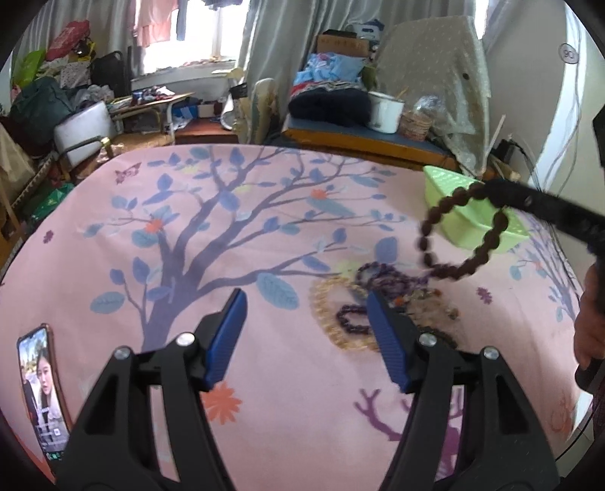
Comparing the green basket at (x=459, y=223) with the white mug at (x=385, y=111), the object at greater depth is the white mug.
Straight-line distance, the green basket at (x=459, y=223) to the point at (x=236, y=311): 28 cm.
Seen from the camera, the point at (x=236, y=311) lies at a depth of 9 cm.
Checking the point at (x=198, y=139) against the point at (x=121, y=193), the one with less depth is the point at (x=121, y=193).
